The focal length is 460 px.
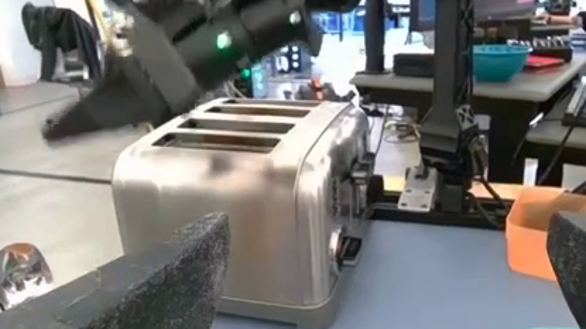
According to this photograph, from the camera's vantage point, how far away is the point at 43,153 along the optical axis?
173.53 inches

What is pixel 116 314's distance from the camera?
0.066m

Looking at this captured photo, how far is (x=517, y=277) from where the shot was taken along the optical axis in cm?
54.8

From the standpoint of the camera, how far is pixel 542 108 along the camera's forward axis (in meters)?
0.911

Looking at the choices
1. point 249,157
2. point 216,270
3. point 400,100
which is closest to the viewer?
point 216,270

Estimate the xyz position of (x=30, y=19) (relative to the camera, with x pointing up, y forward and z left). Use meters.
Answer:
(1.499, 5.051, 2.668)

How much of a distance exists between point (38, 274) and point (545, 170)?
86.7cm

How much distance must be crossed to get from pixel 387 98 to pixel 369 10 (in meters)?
0.222

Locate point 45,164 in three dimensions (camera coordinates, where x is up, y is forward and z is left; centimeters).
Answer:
(0.3, 410.7, 203.4)

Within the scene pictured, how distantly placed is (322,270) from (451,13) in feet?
1.217

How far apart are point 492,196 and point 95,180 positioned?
11.484 ft

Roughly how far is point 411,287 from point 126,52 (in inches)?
16.48

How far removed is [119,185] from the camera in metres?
0.516

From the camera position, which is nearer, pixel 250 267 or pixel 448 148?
pixel 250 267

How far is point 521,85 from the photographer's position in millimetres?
909

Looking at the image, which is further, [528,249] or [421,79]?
[421,79]

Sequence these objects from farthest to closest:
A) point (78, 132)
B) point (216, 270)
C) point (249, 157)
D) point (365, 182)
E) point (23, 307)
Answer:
point (365, 182) > point (249, 157) > point (78, 132) > point (216, 270) > point (23, 307)

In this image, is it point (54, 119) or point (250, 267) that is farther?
point (250, 267)

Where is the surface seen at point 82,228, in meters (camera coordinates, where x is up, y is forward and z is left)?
(-0.383, 2.965, 1.257)

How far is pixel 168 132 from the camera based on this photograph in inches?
21.83

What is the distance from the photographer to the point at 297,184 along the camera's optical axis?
0.452 metres

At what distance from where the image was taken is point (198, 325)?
9.2cm

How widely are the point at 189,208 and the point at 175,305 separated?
1.375ft
